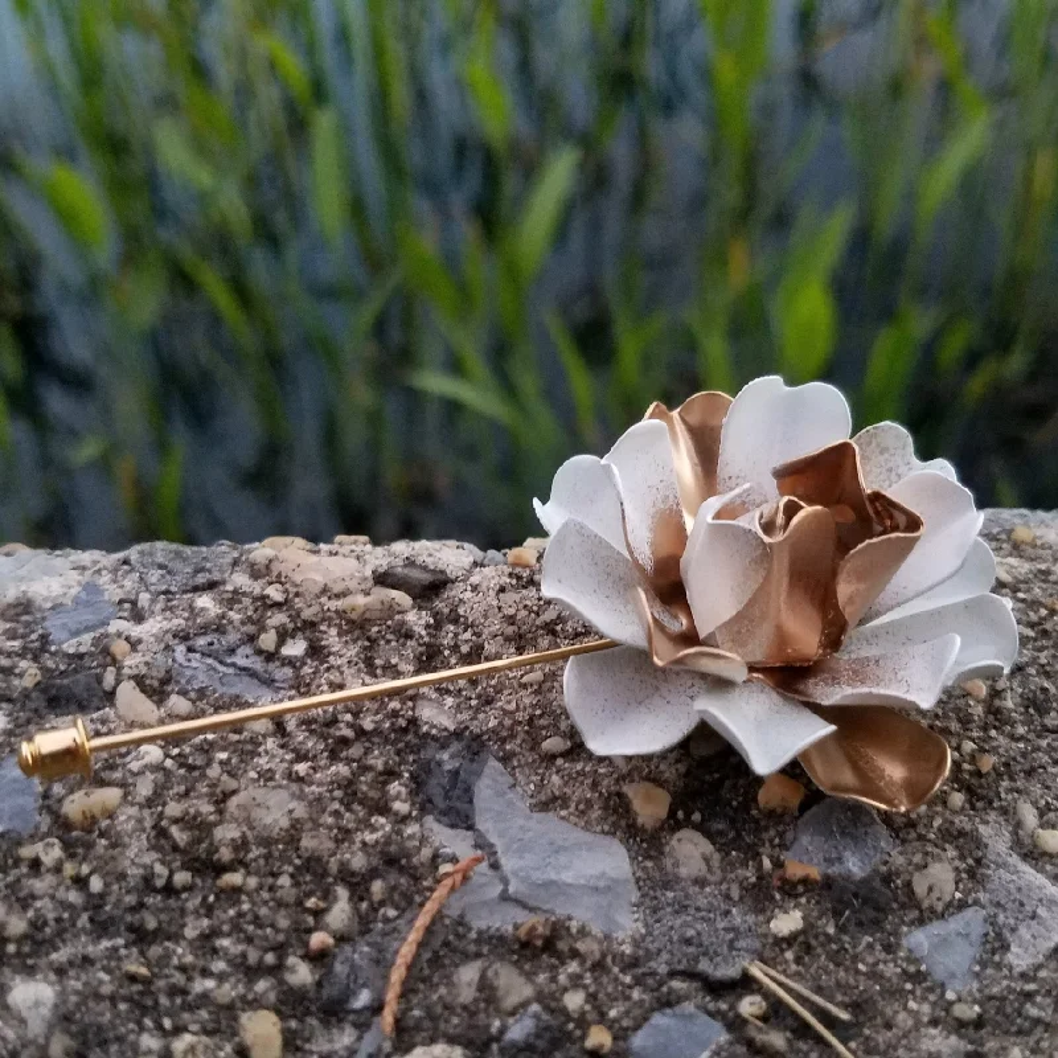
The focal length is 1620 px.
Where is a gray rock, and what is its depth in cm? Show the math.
Position in the image: (554, 858)
Edge pixels: (475, 792), (631, 922)
Size in the image = sqrt((631 - 475)^2 + (922 - 792)^2) = 203 px
Actual size ≈ 1.7 cm
Depth = focal length * actual size / size in the image = 1620 * 1.7 / 203 = 13.6 cm
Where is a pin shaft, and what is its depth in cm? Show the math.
Position in the image: (82, 750)
Edge pixels: (19, 761), (616, 644)
Size in the image = sqrt((616 - 19)^2 + (761 - 644)^2) = 608 px
Actual size ≈ 5.0 cm
Depth = focal length * actual size / size in the image = 1620 * 5.0 / 608 = 13.3 cm
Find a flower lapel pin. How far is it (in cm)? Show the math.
Position in the image: (741, 599)
Edge pixels: (27, 742), (995, 568)
Size in the image = sqrt((995 - 27)^2 + (742 - 568)^2) = 984 px
Actual size ≈ 8.1 cm
Depth = focal length * actual size / size in the image = 1620 * 8.1 / 984 = 13.3 cm
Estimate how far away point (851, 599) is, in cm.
13.2
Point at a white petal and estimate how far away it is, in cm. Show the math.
Position in the image: (881, 676)
Edge pixels: (784, 689), (951, 665)
Size in the image = sqrt((951 - 784)^2 + (689 - 665)^2) = 169 px
Actual size ≈ 1.4 cm
Depth = focal length * actual size / size in the image = 1620 * 1.4 / 169 = 13.4 cm
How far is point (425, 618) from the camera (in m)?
0.16
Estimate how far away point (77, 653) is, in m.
0.15
